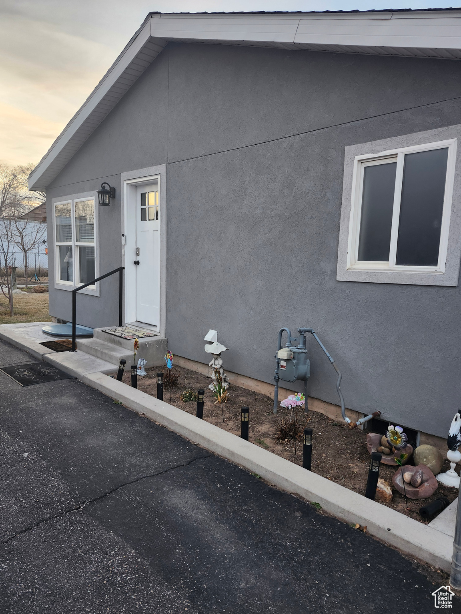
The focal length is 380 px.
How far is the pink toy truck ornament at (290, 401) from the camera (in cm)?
370.3
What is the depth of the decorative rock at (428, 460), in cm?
313.7
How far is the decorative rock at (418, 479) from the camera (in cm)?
289.1
